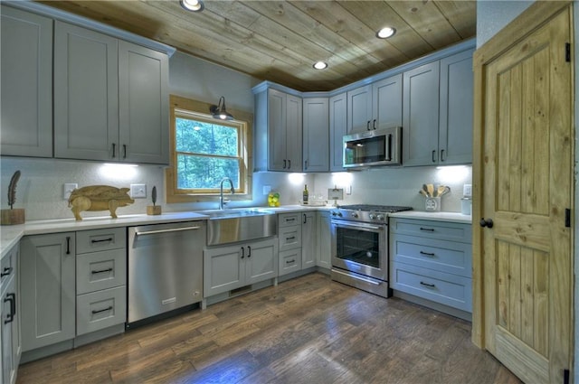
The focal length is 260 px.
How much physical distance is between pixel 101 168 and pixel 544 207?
329 cm

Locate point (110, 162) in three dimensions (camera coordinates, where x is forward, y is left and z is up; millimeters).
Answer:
(2227, 1528, 255)

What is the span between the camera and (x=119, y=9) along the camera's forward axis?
7.18 feet

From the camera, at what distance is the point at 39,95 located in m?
1.90

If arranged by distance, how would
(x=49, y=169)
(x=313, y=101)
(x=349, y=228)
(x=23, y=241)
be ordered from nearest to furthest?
(x=23, y=241), (x=49, y=169), (x=349, y=228), (x=313, y=101)

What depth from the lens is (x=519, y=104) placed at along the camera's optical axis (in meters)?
1.58

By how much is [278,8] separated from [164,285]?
100 inches

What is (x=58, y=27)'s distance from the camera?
1952 mm

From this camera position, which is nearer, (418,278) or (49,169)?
(49,169)

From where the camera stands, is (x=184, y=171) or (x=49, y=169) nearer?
(x=49, y=169)

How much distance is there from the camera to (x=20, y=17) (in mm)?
1825

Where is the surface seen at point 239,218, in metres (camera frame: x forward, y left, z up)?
(2.69, 0.52, -0.27)

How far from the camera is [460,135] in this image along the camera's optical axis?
2.50 meters

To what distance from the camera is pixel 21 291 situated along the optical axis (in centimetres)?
167

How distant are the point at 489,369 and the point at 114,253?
2.76 metres

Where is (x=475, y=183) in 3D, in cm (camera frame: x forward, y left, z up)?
(191, -136, 6)

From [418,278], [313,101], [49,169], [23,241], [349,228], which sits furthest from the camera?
[313,101]

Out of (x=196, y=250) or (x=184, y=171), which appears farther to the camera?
(x=184, y=171)

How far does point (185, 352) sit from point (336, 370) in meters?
1.05

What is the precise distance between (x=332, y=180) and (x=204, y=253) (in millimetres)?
2246

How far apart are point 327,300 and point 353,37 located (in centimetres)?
270

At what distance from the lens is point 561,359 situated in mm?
1327

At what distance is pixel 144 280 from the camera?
2.16 m
